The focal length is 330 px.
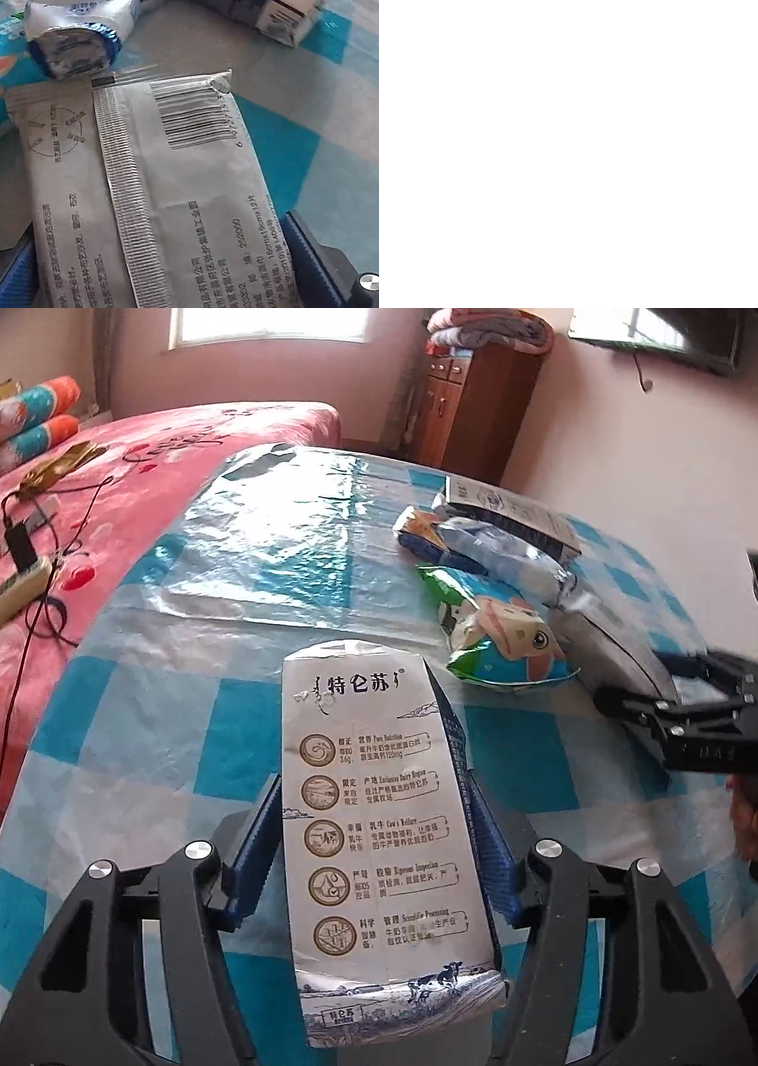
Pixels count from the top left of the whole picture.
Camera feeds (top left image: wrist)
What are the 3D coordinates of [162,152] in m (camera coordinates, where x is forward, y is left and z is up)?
(0.110, 0.009, 0.001)

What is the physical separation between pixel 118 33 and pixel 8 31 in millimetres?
63

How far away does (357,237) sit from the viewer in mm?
125

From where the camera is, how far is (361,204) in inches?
5.21

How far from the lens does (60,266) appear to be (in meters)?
0.090

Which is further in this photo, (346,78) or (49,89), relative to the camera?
(346,78)

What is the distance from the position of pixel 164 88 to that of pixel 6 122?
0.071 meters

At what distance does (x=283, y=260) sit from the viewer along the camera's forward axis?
97mm

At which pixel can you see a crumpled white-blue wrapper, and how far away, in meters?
(83, 18), 0.121 meters

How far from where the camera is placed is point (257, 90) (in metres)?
0.161

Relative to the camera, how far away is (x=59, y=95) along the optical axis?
0.388 feet

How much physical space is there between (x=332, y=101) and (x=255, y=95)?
43mm

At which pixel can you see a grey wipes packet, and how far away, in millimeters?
(152, 247), 95 millimeters

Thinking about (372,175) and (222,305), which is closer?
(222,305)

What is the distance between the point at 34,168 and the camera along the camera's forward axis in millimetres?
103

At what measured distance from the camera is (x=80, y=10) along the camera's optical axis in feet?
0.412

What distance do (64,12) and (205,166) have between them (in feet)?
0.288

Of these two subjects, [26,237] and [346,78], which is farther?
[346,78]

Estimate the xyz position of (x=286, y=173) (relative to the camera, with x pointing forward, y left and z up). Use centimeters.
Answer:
(13.9, -4.2, -0.9)
